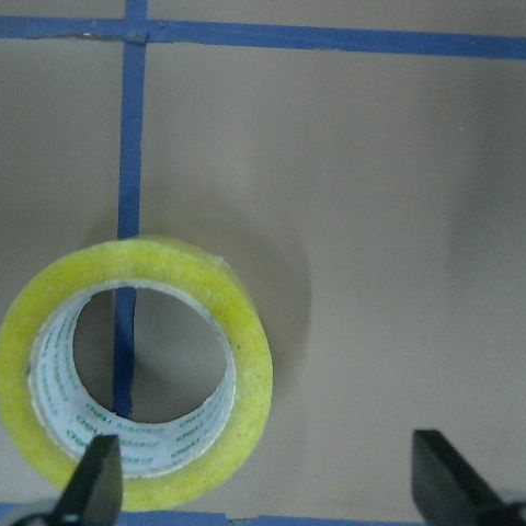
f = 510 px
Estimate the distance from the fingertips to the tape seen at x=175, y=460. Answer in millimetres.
Approx. 63 millimetres.

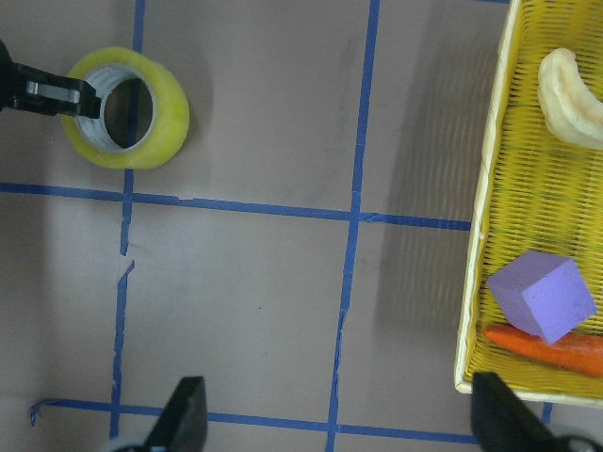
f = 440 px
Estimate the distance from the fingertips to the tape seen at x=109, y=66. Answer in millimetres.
Approx. 383 millimetres.

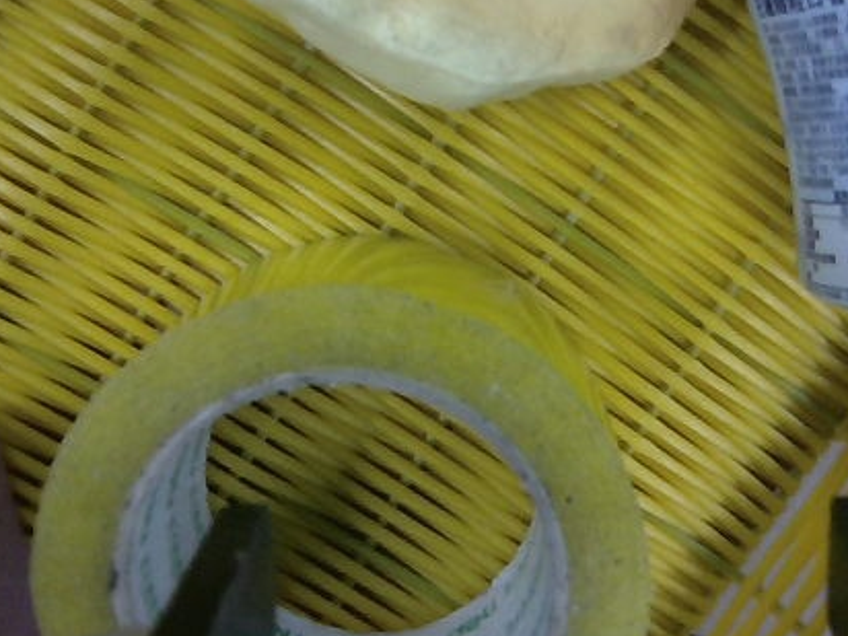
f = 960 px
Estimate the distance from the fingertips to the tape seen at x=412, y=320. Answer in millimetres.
Approx. 41 millimetres.

